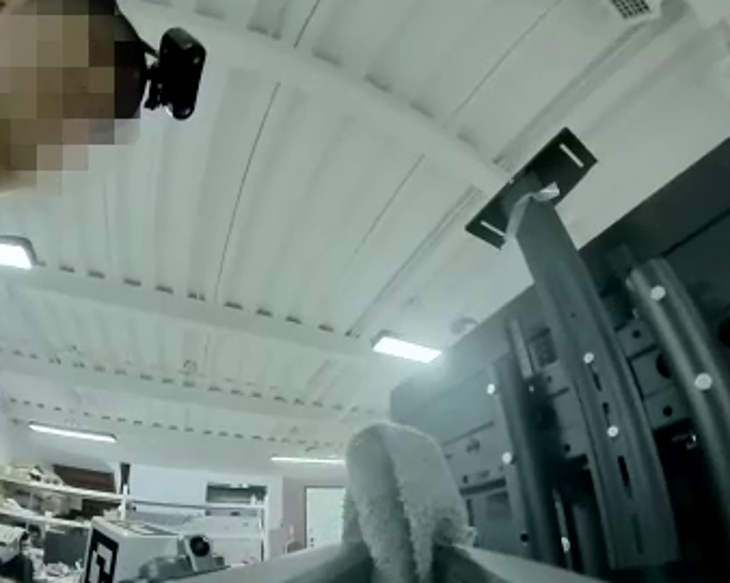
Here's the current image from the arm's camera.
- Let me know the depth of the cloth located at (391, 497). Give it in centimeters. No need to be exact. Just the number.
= 9
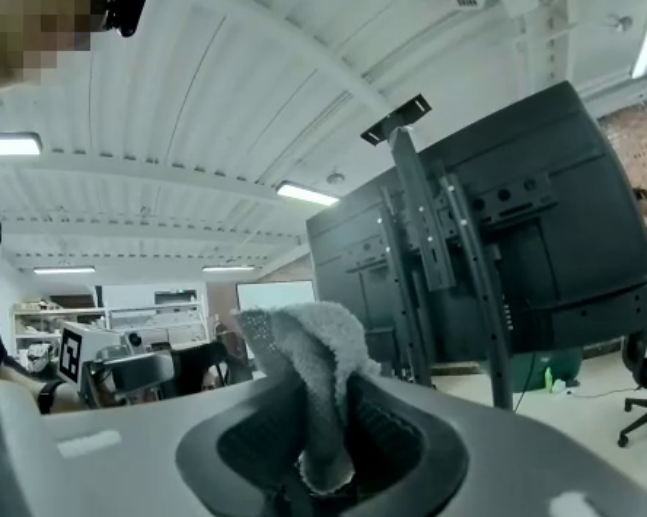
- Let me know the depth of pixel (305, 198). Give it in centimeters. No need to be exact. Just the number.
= 245
